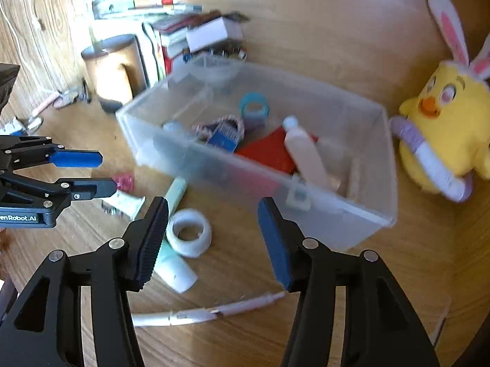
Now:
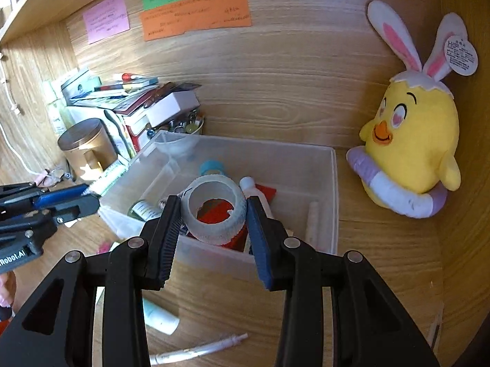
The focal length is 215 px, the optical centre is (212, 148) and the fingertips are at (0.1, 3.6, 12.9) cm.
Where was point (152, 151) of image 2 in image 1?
[184, 79]
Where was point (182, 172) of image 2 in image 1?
[217, 104]
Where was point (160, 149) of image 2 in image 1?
[195, 75]
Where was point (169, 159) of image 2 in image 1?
[205, 87]
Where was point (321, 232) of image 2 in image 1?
[364, 190]
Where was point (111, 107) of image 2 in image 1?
[150, 22]
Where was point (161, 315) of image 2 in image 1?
[176, 266]
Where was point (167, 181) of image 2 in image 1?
[199, 110]
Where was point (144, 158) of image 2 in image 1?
[174, 84]
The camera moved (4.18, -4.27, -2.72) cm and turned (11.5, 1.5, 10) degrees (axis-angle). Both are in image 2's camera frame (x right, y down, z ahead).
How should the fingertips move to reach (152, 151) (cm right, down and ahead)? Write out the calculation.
Same point in image 1: (184, 79)
Lens distortion: too large to triangulate
Depth by eye ≈ 31.3 cm
Right of the camera ≈ -8.9 cm
Down from the camera ≈ 0.4 cm
From the fingertips = (right, down, depth) - fingertips = (-8.9, 0.4, 31.3) - (0.1, 3.6, 12.9) = (-9.0, -3.2, 18.4) cm
Would the fingertips close on that exact spot? no
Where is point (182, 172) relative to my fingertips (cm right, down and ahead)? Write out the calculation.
Same point in image 1: (217, 104)
Lens distortion: small
Without the rotation = (217, 104) rotated by (-11.5, -1.5, -10) degrees = (207, 148)
Parallax in x = 207 - 182 = 25 px
Pixels from centre = 207 - 212 = -5 px
Depth = (focal length * move right - pixels from centre * move ahead) / parallax = (215 * 4.18 - (-5) * (-2.72)) / 25 = (898.7 - 13.6) / 25 = 885.1 / 25 = 35.4 cm
Right of the camera = (x - centre x) * depth / focal length = (182 - 212) * 35.4 / 215 = -4.9 cm
Down from the camera = (y - centre y) * depth / focal length = (172 - 148) * 35.4 / 215 = 4.0 cm
From the fingertips = (right, down, depth) - fingertips = (-4.9, 4.0, 35.4) - (0.1, 3.6, 12.9) = (-5.0, 0.4, 22.5) cm
Would the fingertips close on that exact spot? no
